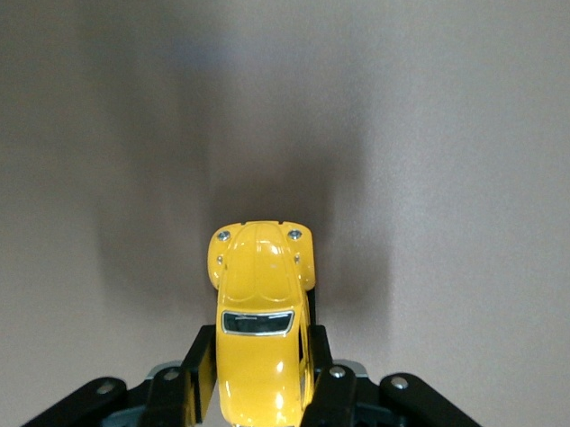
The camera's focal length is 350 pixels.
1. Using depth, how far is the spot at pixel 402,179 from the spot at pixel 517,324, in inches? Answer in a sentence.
distance from the spot at pixel 402,179 to the spot at pixel 517,324 is roughly 3.5 in
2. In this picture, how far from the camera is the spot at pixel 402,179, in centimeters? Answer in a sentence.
In this image, the depth of the spot at pixel 402,179 is roughly 15.7 cm.
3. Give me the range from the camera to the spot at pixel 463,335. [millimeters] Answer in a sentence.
From the viewpoint of this photo, the spot at pixel 463,335 is 164 mm away.
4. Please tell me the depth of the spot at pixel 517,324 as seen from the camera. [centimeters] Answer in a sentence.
The distance between the lens and the spot at pixel 517,324 is 16.2 cm.
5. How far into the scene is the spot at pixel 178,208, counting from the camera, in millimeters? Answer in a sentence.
From the viewpoint of this photo, the spot at pixel 178,208 is 165 mm away.
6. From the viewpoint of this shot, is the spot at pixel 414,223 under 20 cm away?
Yes.
